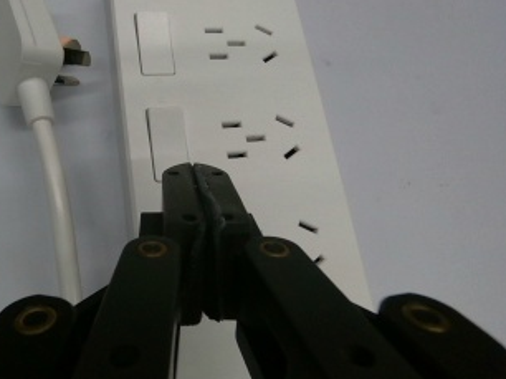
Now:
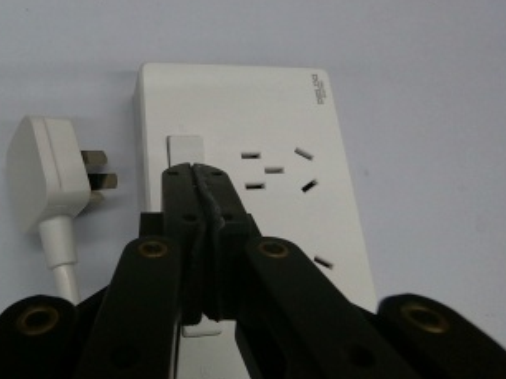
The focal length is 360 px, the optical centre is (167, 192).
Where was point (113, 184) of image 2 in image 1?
[86, 62]
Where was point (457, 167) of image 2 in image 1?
[411, 62]
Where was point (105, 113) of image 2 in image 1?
[77, 10]
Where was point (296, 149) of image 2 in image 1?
[256, 28]
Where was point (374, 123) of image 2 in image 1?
[334, 22]
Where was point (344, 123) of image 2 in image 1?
[305, 22]
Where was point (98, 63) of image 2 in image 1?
out of view
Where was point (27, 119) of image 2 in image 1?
out of view
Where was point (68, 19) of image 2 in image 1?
out of view
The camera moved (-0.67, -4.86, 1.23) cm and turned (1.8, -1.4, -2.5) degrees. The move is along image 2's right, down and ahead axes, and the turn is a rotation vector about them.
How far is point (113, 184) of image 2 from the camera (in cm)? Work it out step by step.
Match in image 1: (86, 62)
Lens distortion: small
With the camera's turn undone = (86, 62) rotated by (-1.8, 1.4, 2.5) degrees = (101, 72)
Parallax in y = 72 - 184 = -112 px
Pixels from centre = 72 - 192 = -120 px
Depth = (focal length * move down - pixels from centre * move ahead) / parallax = (360 * (-4.86) - (-120) * 1.23) / (-112) = (-1749.6 - (-147.6)) / (-112) = -1602 / (-112) = 14.3 cm
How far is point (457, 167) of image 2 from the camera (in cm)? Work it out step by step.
Match in image 1: (411, 62)
Lens distortion: small
With the camera's turn undone = (411, 62) rotated by (-1.8, 1.4, 2.5) degrees = (427, 84)
Parallax in y = 84 - 167 = -83 px
Pixels from centre = 84 - 192 = -108 px
Depth = (focal length * move down - pixels from centre * move ahead) / parallax = (360 * (-4.86) - (-108) * 1.23) / (-83) = (-1749.6 - (-132.84)) / (-83) = -1616.76 / (-83) = 19.5 cm
